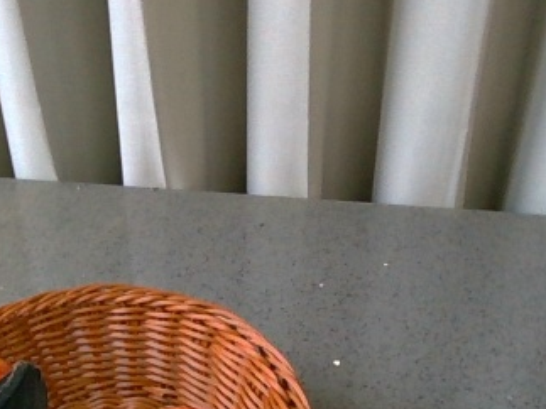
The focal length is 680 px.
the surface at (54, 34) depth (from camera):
62.2 cm.
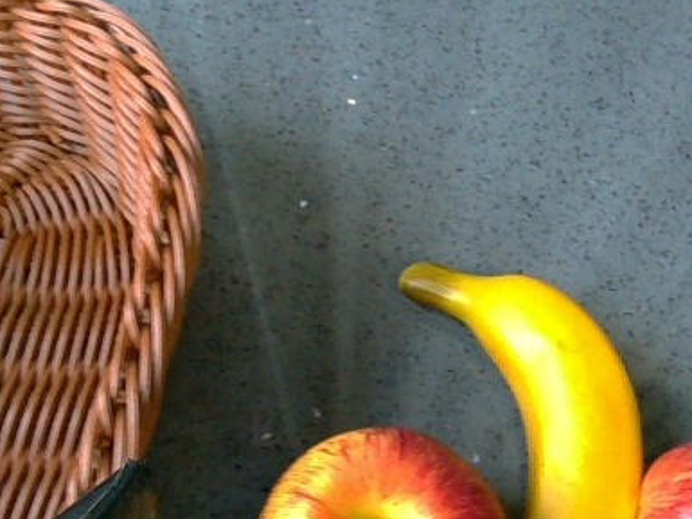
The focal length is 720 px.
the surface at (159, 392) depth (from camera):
19.5 cm.
